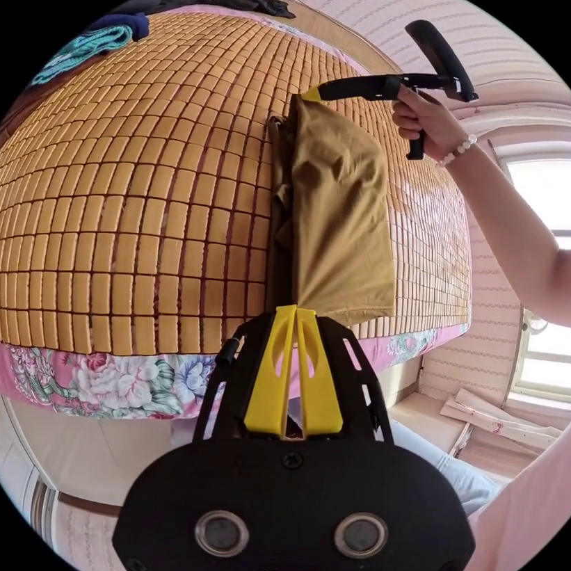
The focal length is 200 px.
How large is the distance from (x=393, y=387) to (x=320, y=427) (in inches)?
75.46

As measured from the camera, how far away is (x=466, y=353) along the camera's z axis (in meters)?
1.20

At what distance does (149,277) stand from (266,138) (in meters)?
0.25

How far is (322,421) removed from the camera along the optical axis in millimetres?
57

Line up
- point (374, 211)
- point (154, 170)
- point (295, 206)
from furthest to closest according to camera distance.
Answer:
point (374, 211)
point (295, 206)
point (154, 170)

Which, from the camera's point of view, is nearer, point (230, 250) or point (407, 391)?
point (230, 250)

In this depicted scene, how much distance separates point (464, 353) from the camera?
1.22 metres

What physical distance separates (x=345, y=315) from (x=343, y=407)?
0.873ft

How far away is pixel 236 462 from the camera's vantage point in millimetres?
41

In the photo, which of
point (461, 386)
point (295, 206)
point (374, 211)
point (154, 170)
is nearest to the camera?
point (154, 170)

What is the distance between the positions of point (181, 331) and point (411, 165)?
78.2cm

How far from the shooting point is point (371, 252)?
0.34 meters

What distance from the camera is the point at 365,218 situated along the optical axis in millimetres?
337

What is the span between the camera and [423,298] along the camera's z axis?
492mm

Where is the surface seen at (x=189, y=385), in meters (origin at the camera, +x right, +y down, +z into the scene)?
(-0.120, 0.119, 0.205)

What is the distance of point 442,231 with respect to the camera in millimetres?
622

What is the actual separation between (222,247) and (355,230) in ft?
0.73

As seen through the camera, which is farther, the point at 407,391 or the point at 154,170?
the point at 407,391

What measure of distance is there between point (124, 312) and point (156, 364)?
6.9cm

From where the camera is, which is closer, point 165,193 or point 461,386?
point 165,193

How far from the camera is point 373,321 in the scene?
363 mm

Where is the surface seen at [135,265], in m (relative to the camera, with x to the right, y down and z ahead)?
(-0.165, -0.026, 0.181)

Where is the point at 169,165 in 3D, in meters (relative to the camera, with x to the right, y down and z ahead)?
(-0.144, -0.151, 0.196)
